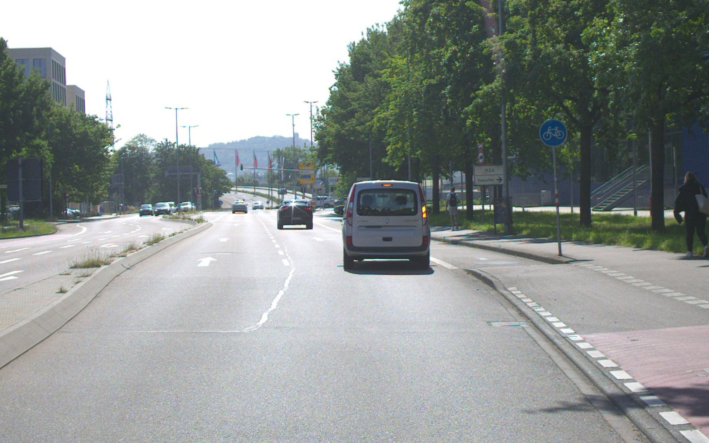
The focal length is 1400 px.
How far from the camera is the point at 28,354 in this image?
1273cm

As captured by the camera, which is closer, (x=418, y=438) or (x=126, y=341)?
(x=418, y=438)

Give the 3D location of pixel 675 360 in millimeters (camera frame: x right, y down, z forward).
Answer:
(2803, 1199, 12171)

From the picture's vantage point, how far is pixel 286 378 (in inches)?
449

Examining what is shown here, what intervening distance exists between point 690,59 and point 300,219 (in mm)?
38040

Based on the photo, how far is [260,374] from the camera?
11.7 m

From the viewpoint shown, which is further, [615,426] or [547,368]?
[547,368]

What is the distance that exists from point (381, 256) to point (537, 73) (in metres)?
27.0

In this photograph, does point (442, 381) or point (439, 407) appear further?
point (442, 381)

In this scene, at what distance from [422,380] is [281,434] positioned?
2.85 meters

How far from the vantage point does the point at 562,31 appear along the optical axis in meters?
44.0

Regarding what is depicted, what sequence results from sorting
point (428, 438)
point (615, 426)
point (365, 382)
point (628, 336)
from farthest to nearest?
point (628, 336), point (365, 382), point (615, 426), point (428, 438)

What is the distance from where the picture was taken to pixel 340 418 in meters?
9.38

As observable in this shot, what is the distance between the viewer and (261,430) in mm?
8893

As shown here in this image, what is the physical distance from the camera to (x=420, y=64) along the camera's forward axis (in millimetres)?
77082

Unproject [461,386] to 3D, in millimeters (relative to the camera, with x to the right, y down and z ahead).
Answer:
(853, 1309, 11142)

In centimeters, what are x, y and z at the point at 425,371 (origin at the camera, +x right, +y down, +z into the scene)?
(60, 125, 1178)

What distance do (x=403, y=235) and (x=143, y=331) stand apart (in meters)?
12.4

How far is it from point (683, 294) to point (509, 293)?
3.32 metres

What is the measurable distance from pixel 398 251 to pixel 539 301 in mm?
8451

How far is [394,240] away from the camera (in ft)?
89.5

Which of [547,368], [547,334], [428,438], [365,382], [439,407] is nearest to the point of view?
[428,438]

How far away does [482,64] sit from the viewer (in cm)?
5226
